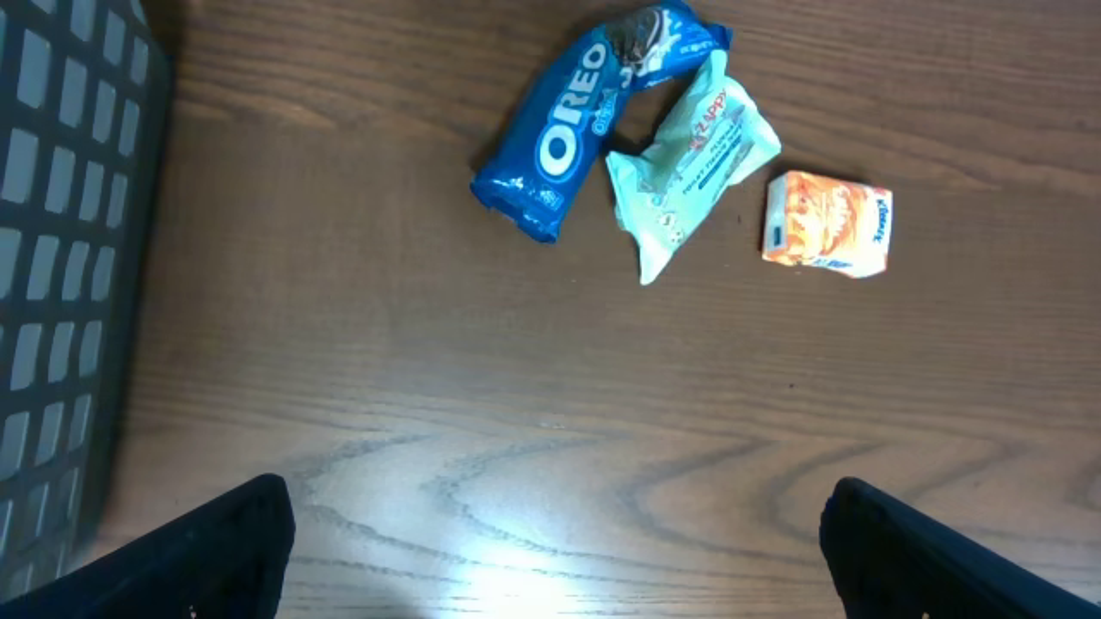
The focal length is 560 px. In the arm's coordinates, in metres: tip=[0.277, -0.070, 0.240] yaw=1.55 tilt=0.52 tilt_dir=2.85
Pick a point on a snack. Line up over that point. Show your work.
Snack: pixel (716, 140)
Where the gripper would land: (491, 380)
Error right in the image ≈ 0.124 m
Error up in the image ≈ 0.142 m
Image right, in the arm's axes = (cos(yaw), sin(yaw)) = (cos(1.55), sin(1.55)) = (0.021, 1.000)
Image up, in the arm's axes = (-sin(yaw), cos(yaw)) = (-1.000, 0.021)
Move = error right × image right + error up × image up = 0.124 × (0.021, 1.000) + 0.142 × (-1.000, 0.021) = (-0.139, 0.127) m
New position = tip + move = (0.277, -0.070) + (-0.139, 0.127) = (0.138, 0.057) m
Distance to move = √((-0.139)² + 0.127²) = 0.188 m
Lined up to begin with (within 0.02 m)? 0.188 ≥ 0.02, so no
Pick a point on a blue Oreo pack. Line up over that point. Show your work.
Blue Oreo pack: pixel (651, 45)
Where the gripper would land: (491, 380)
Error right in the image ≈ 0.085 m
Error up in the image ≈ 0.195 m
Image right, in the arm's axes = (cos(yaw), sin(yaw)) = (cos(1.55), sin(1.55)) = (0.021, 1.000)
Image up, in the arm's axes = (-sin(yaw), cos(yaw)) = (-1.000, 0.021)
Move = error right × image right + error up × image up = 0.085 × (0.021, 1.000) + 0.195 × (-1.000, 0.021) = (-0.193, 0.089) m
New position = tip + move = (0.277, -0.070) + (-0.193, 0.089) = (0.084, 0.019) m
Distance to move = √((-0.193)² + 0.089²) = 0.213 m
Lined up to begin with (within 0.02 m)? 0.213 ≥ 0.02, so no
